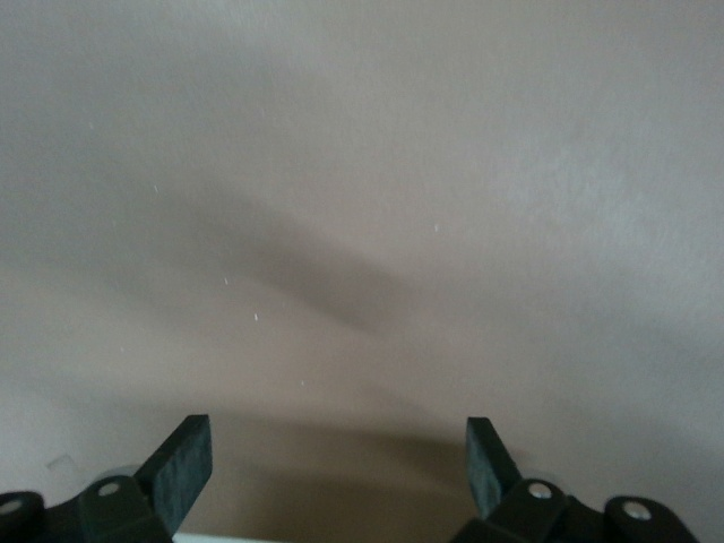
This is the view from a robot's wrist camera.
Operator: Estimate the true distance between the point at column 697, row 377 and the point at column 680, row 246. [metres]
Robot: Straight-line distance, the point at column 697, row 377 to the point at column 680, row 246: 0.079 m.
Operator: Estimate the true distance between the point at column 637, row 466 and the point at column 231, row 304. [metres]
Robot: Straight-line distance, the point at column 637, row 466 to the point at column 231, row 304: 0.259 m.
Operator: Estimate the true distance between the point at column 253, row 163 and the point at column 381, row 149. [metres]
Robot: Straight-line distance, the point at column 253, row 163 to the point at column 381, row 149: 0.064 m.
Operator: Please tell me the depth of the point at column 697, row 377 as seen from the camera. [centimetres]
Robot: Looking through the camera, the point at column 697, row 377 is about 24.3 cm away.
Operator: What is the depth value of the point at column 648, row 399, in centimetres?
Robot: Along the camera's viewing axis, the point at column 648, row 399 is 24.8 cm out.
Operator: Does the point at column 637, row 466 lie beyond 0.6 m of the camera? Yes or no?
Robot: no
